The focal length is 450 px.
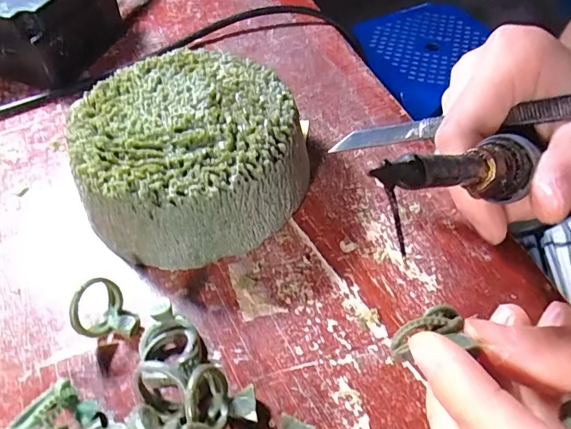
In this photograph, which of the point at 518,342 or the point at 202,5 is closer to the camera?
the point at 518,342

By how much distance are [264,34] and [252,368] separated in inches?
9.22

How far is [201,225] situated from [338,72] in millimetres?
154

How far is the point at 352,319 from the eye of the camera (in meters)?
0.18

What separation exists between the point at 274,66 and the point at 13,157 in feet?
0.54

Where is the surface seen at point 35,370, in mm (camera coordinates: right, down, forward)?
(-97, 60, 176)

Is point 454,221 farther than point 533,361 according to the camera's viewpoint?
Yes

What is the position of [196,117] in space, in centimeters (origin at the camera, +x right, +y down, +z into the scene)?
(-3.8, -4.1, 19.3)

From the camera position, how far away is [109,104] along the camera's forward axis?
0.672 ft

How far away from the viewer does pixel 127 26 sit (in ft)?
1.07

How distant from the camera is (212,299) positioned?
192 millimetres

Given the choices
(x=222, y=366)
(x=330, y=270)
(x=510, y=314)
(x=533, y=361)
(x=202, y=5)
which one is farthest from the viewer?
(x=202, y=5)

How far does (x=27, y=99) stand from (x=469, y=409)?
287 mm

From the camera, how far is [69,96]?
0.28m

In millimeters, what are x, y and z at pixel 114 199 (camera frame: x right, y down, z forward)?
(-67, -6, 178)

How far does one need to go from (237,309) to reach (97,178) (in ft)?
0.25

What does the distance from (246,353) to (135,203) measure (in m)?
0.07

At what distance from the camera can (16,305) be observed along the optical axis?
19.4 cm

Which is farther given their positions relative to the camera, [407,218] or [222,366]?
[407,218]

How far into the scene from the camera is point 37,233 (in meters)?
0.21

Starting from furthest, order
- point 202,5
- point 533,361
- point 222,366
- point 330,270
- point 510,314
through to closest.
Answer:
point 202,5 > point 330,270 > point 222,366 > point 510,314 > point 533,361

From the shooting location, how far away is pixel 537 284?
7.35 inches

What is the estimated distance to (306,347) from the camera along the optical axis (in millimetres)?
177
